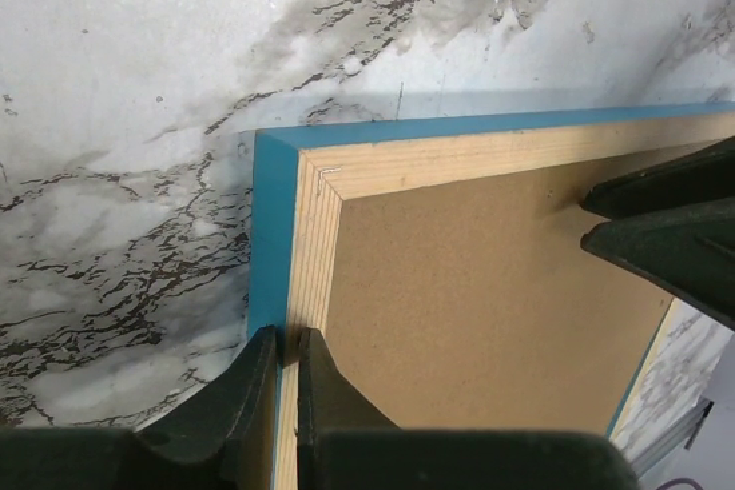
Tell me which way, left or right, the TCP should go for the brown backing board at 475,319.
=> Right
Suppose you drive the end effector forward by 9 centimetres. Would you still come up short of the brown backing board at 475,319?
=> No
